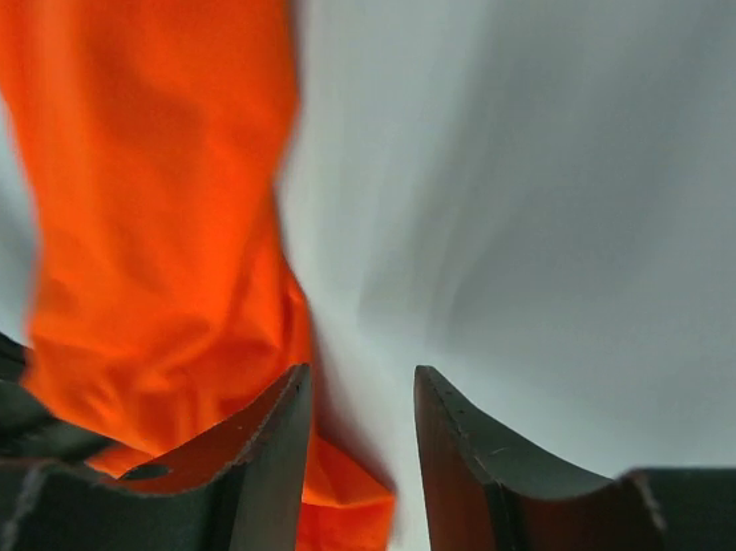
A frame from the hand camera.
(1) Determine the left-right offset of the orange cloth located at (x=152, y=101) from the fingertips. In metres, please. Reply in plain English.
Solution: Relative to the jaws, the side-to-side position of the orange cloth located at (x=152, y=101) is 0.058 m left.
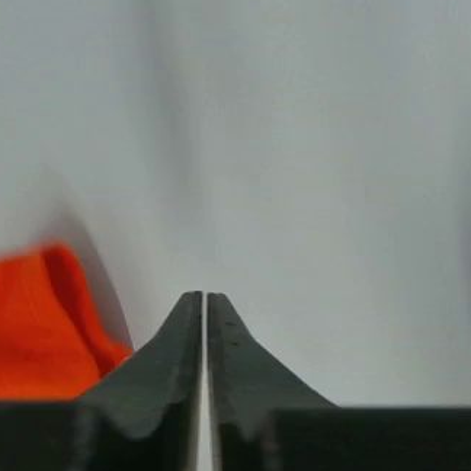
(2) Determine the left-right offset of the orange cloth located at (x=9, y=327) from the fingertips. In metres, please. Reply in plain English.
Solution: Relative to the jaws, the side-to-side position of the orange cloth located at (x=9, y=327) is 0.079 m left.
